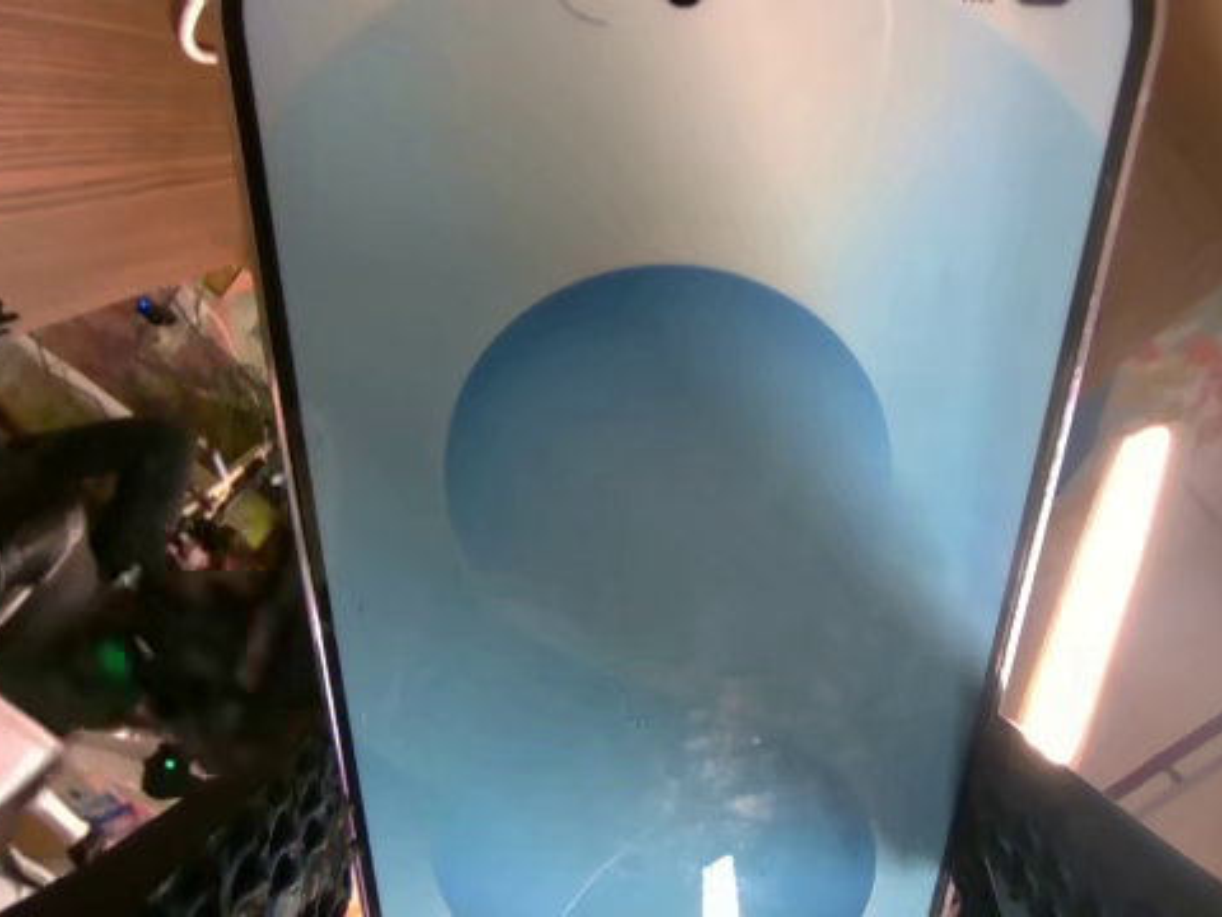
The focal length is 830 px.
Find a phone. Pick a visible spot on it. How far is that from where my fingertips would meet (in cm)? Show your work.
Where the fingertips would meet: at (648, 752), depth ≈ 9.5 cm
Phone: at (686, 238), depth ≈ 6.7 cm
Forward = object depth − fingertip depth = 6.7 − 9.5 = -2.8 cm
Right of the fingertips ≈ 0.3 cm
Down from the fingertips ≈ -5.2 cm
Total distance = √(forward² + right² + down²) = √((-2.8)² + 0.3² + (-5.2)²) = 5.9 cm
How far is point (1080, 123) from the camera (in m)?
0.063
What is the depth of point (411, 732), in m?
0.085
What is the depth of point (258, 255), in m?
0.069
